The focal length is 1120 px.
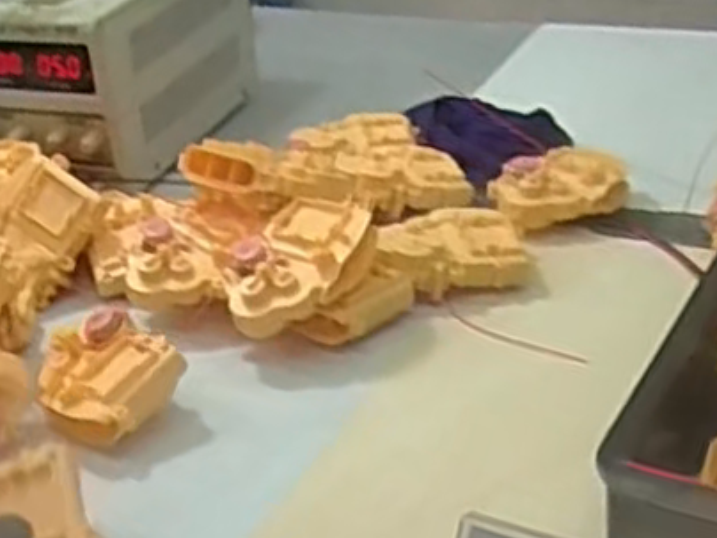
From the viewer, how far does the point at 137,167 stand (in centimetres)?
87.1

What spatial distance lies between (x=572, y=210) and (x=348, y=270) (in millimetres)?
191

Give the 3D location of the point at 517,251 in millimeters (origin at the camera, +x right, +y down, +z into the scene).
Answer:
(100, -11, 726)

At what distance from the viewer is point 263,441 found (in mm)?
606

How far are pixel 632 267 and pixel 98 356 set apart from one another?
33.9 centimetres

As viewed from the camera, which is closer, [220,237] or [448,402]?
[448,402]

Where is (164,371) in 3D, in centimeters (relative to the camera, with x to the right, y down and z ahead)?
(-10.6, 5.6, 60.5)

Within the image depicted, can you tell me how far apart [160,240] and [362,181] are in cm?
15.7

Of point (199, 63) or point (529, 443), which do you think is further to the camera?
point (199, 63)

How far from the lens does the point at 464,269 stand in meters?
0.708

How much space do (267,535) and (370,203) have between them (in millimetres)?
319

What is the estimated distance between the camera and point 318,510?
0.546 metres

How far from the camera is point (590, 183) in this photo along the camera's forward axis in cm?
78.9

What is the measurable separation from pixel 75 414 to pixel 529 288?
0.991 ft

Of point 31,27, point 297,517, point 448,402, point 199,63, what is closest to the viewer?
point 297,517

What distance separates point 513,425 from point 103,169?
0.395 metres

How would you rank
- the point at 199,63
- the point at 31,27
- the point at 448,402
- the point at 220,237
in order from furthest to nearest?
the point at 199,63, the point at 31,27, the point at 220,237, the point at 448,402

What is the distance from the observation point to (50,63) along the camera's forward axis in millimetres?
814

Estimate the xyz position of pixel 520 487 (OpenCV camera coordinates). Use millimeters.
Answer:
(80, 108, 561)

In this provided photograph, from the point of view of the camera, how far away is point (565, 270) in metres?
0.743

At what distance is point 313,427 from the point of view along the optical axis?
2.025 feet

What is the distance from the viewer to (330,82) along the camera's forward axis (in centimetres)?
106.9

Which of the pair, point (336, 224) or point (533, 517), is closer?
point (533, 517)
